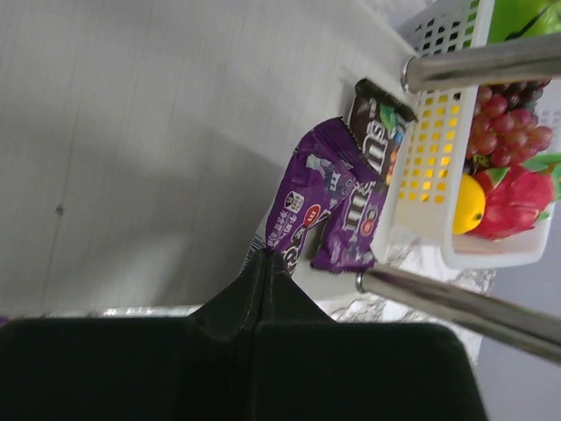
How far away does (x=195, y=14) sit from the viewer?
14.9 cm

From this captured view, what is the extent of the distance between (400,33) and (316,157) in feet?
0.884

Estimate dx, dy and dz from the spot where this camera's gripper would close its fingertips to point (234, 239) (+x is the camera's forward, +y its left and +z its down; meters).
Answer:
(0.032, 0.019, -0.005)

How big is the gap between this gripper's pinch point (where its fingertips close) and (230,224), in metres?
0.038

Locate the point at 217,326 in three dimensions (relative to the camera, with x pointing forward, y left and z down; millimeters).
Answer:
(71, 14, 23)

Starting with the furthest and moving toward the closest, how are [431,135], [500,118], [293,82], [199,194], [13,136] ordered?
[500,118]
[431,135]
[293,82]
[199,194]
[13,136]

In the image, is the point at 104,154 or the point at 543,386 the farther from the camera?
the point at 543,386

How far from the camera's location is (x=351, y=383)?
0.097ft

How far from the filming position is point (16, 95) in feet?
0.374

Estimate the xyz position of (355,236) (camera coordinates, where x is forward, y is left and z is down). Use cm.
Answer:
(22.9, -4.8, 1.4)

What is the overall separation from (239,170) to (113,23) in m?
0.081

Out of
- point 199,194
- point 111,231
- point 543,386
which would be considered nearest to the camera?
point 111,231

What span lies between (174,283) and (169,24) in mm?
114

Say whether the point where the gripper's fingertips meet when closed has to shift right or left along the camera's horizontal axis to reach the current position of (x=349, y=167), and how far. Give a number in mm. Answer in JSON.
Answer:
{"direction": "right", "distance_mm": 37}

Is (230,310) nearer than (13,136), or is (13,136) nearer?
(230,310)

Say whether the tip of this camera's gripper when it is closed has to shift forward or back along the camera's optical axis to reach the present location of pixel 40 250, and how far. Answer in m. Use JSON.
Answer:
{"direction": "back", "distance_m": 0.023}

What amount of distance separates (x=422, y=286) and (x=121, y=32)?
0.721ft

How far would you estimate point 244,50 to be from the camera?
16.7 cm

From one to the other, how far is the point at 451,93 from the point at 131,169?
0.251 meters

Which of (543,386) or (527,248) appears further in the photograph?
(543,386)

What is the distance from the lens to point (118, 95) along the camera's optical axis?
0.440 ft

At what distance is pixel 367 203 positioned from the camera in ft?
0.756

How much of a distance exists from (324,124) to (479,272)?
2.021 feet

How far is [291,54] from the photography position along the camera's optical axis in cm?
18.6

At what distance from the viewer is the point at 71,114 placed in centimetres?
12.5

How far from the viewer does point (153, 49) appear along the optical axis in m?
0.140

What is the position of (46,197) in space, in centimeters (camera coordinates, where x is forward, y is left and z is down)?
(12.4, 8.6, -0.6)
